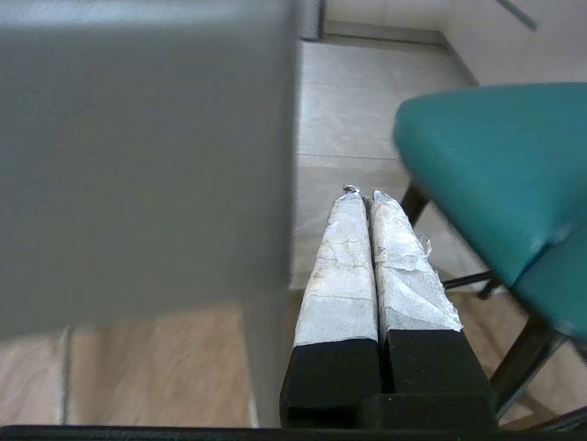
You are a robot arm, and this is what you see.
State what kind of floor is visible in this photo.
The floor is tiled, with pale grey tiles further back and tan, brownish ones nearer the camera.
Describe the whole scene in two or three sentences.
A gripper with two closed fingers wrapped in worn whitish material points down toward a tiled floor. A large, blurry grey surface fills the upper left, and a padded teal chair with dark legs stands on the right. Pale cabinets or walls are visible at the top.
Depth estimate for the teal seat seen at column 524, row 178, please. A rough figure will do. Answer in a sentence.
The range from the camera to the teal seat seen at column 524, row 178 is 15 inches.
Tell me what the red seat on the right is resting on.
Dark legs; the seat is teal, not red.
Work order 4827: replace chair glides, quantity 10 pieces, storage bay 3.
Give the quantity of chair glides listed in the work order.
The work order lists 10 pieces.
